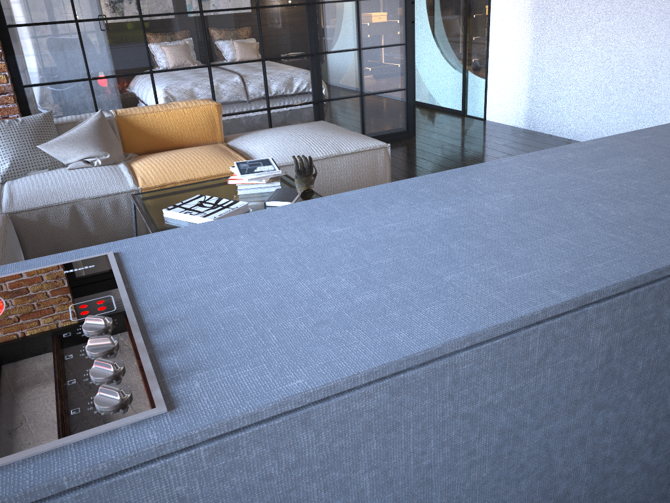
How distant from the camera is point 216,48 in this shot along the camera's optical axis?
4.32 metres

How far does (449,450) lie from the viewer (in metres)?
0.78

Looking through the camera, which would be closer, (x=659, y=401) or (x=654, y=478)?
(x=659, y=401)

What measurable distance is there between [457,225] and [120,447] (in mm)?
689

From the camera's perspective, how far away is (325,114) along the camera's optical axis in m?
4.88

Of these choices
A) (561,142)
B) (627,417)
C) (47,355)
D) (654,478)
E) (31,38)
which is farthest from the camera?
(561,142)

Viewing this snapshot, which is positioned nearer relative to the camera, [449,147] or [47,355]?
[47,355]

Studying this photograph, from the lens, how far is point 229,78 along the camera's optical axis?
14.6ft

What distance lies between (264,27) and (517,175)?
11.9 feet

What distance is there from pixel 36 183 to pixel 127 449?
9.74 feet

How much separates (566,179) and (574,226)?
0.27 meters

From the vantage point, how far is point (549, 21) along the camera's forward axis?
15.8 ft

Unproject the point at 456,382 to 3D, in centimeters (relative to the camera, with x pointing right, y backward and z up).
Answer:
(15, -74, -16)

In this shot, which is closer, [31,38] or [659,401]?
[659,401]

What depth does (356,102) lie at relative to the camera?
4.97 metres

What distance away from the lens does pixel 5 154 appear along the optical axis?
325 centimetres

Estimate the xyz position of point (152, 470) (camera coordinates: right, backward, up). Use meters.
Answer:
(-0.18, -0.58, -0.22)

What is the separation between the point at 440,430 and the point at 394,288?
0.68ft

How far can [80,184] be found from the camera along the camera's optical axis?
3.12 meters

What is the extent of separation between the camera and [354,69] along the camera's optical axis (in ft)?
15.9

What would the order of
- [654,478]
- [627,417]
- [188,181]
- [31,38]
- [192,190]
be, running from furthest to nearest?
[31,38] > [188,181] > [192,190] > [654,478] > [627,417]

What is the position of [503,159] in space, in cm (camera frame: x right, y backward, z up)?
(41, -143, 24)

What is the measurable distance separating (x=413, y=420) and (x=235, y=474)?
23 centimetres
